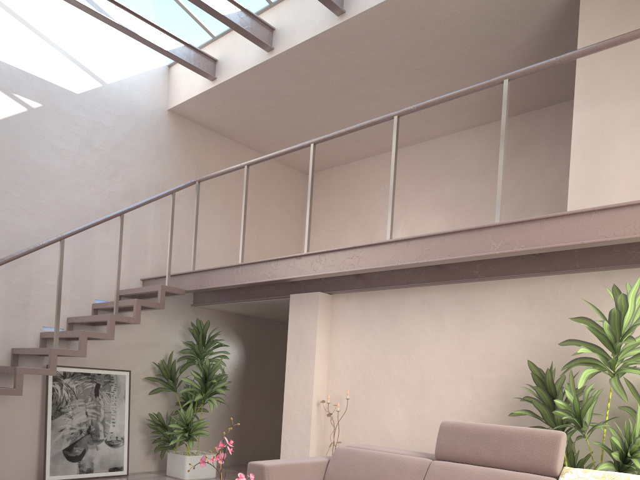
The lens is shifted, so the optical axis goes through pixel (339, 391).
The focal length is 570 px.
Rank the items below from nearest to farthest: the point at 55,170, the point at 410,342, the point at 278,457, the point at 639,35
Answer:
the point at 639,35, the point at 410,342, the point at 55,170, the point at 278,457

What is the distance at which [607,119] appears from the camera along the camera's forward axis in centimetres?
401

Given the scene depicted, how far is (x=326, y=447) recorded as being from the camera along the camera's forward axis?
5.51 m

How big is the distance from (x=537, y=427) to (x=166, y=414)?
4292mm

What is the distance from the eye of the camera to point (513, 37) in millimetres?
4938

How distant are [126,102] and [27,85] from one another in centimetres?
104

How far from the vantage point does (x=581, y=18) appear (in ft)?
13.6

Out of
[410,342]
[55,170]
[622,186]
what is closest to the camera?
[622,186]

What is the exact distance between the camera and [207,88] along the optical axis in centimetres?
613

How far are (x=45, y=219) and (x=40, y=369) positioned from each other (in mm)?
1799

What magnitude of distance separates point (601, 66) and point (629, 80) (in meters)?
0.25

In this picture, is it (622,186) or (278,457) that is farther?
(278,457)

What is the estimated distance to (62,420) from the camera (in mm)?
5776

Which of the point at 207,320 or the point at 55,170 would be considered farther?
the point at 207,320

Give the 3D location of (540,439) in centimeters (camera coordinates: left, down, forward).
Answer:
(-114, 27, 321)

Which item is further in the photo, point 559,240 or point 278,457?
point 278,457

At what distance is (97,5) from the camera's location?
5074 mm

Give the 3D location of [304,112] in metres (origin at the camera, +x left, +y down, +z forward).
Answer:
(0.40, -3.20, 6.52)

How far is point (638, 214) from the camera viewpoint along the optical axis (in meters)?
3.11

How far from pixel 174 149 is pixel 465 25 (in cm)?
361

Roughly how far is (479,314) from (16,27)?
517 cm

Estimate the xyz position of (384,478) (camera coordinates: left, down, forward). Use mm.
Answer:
(-297, 569, 3705)

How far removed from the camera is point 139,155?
21.1 feet
